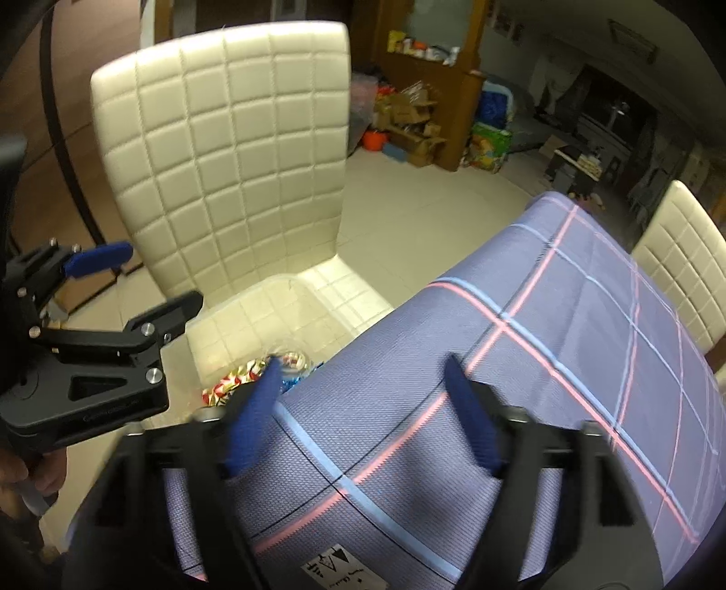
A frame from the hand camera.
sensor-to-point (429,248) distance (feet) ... 4.7
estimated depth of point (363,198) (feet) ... 5.4
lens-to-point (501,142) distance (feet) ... 6.6
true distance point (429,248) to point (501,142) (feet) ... 5.0
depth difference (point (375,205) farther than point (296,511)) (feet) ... 5.0
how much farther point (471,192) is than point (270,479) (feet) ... 5.9
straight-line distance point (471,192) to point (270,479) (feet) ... 7.1
